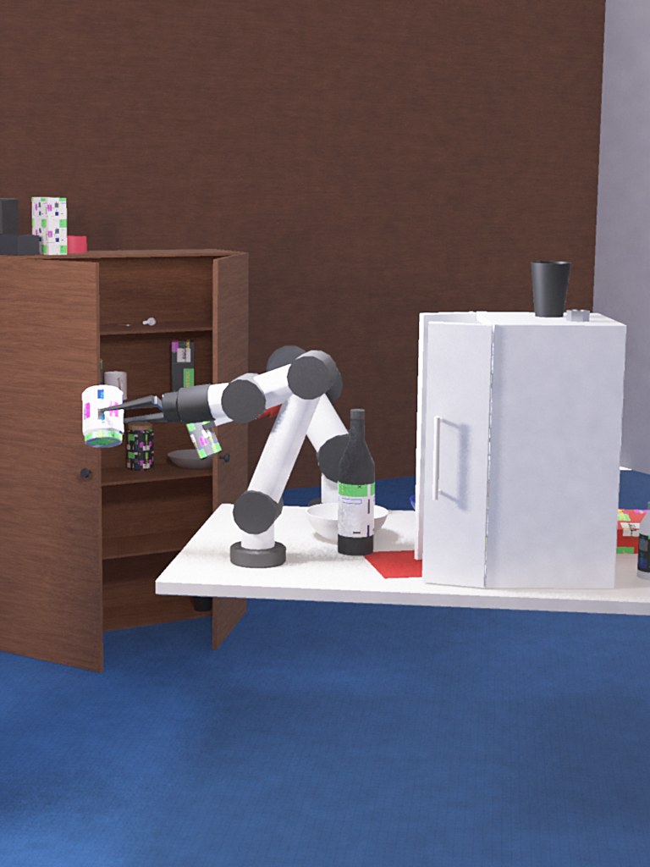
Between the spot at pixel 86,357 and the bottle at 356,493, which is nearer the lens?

The bottle at 356,493 sits closer.

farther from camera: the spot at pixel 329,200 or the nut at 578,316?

Looks like the spot at pixel 329,200.

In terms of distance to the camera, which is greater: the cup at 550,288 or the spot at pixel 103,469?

The more distant is the spot at pixel 103,469.

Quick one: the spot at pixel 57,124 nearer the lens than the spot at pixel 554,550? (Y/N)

N

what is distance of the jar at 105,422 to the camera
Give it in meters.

It's roughly 3.14 metres from the lens.

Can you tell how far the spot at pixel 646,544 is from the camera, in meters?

Approximately 3.07 metres.

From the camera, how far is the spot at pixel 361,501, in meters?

I'd estimate 3.22 metres.

